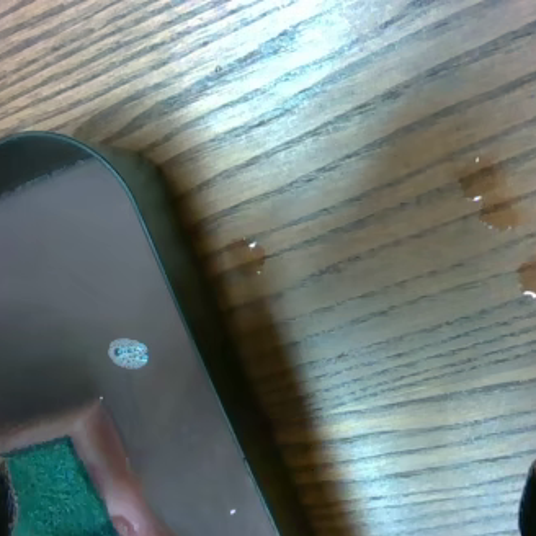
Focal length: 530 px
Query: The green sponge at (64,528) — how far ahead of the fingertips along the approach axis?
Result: 2.7 in.
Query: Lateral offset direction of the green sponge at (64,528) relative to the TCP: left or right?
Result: Left.
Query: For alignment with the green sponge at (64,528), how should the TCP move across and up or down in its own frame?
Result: Left by 2.9 in, down by 3.5 in.
